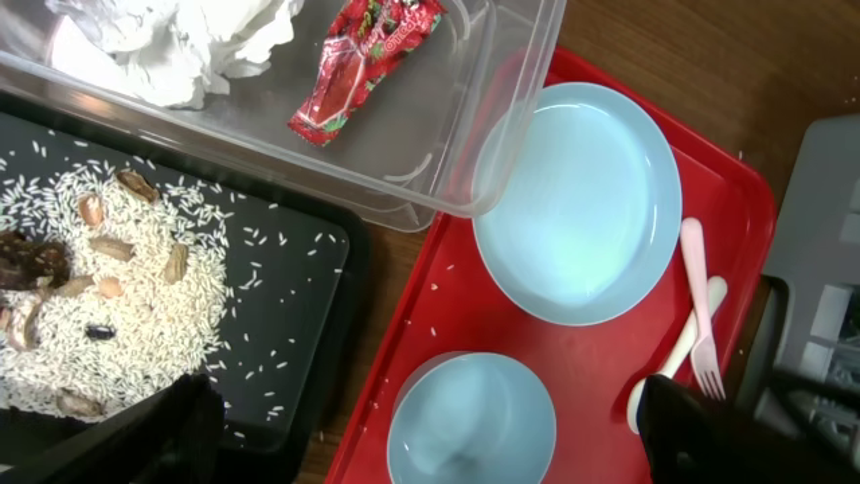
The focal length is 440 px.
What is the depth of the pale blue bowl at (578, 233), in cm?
34.7
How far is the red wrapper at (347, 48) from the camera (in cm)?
26.9
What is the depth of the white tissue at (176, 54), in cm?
25.5
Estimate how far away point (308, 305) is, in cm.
29.9
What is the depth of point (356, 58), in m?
0.284
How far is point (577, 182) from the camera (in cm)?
34.9
